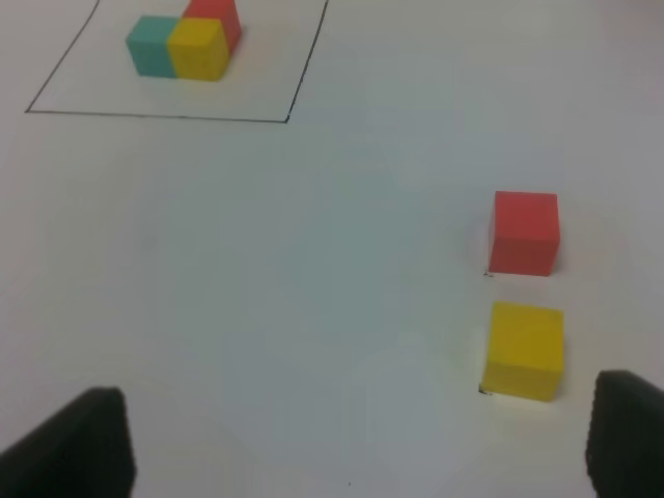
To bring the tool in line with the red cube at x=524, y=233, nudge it right.
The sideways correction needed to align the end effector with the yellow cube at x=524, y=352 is 4.3 inches right.
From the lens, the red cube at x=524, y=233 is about 15.9 inches away.
